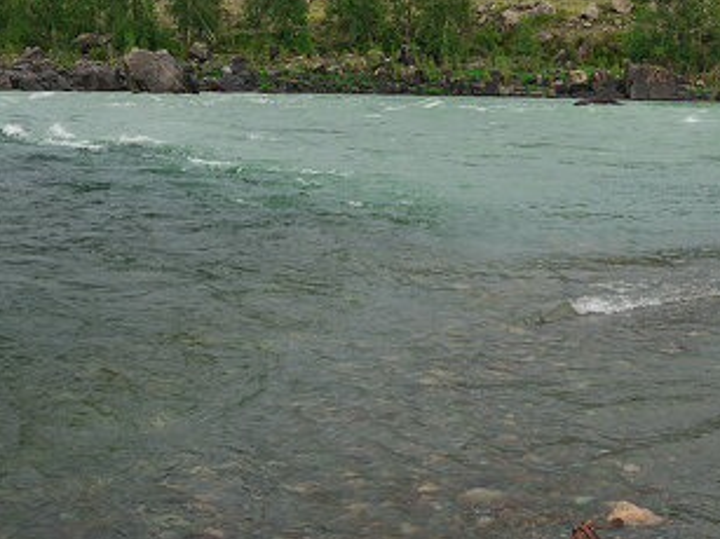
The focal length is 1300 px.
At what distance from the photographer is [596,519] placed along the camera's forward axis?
33.7 ft

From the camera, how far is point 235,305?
1857cm

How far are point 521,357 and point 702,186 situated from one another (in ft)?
88.2

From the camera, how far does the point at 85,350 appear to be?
15285mm

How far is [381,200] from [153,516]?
24.5 m

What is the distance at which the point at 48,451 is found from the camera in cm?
1121

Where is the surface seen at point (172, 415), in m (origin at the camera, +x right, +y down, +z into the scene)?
(-1.84, 1.42, 12.55)

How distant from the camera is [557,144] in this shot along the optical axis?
58.0 m

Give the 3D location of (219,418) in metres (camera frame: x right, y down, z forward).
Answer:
(-1.39, 1.43, 12.55)

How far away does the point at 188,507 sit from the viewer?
9.89 metres

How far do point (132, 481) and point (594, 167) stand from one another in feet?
123

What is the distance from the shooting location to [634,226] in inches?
1206

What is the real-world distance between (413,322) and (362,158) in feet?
97.2

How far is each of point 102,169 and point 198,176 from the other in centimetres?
336

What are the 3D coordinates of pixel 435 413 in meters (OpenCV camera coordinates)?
(0.62, 1.38, 13.01)

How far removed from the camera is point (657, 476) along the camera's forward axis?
11.4m

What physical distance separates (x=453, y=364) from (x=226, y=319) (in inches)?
141

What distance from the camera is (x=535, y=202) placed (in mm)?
34561
